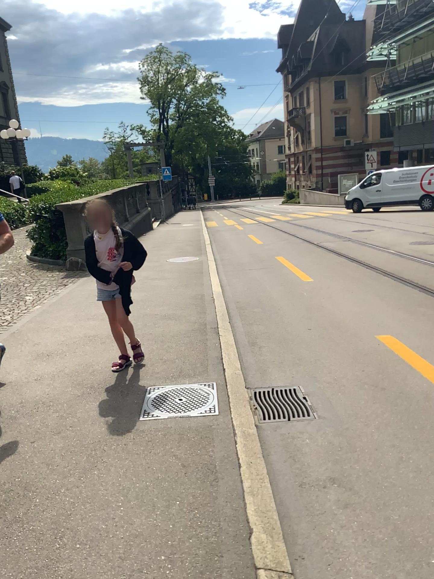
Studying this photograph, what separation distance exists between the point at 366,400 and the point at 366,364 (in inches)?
27.1

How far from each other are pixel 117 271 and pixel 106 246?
21 cm

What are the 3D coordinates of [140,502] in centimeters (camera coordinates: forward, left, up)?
(225, 35, -102)

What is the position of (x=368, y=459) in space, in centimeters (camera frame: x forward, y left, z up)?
(262, -83, -96)

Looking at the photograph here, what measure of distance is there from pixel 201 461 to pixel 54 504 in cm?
75

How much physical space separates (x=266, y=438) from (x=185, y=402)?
0.66 metres

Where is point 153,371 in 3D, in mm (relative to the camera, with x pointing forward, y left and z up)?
(3988, 517, -728)

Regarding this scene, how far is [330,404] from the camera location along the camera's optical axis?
10.8 feet

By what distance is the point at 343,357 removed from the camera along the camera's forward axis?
411 cm

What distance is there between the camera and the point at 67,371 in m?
4.01

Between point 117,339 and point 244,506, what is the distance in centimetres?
201

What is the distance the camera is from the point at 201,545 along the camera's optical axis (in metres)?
1.96

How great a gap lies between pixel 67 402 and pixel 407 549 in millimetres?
2329

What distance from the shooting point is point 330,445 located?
109 inches

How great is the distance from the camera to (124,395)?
3414 millimetres

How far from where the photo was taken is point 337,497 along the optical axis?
2320 mm

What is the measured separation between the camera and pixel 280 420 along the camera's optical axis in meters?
3.10

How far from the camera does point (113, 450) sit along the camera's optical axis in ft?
8.92
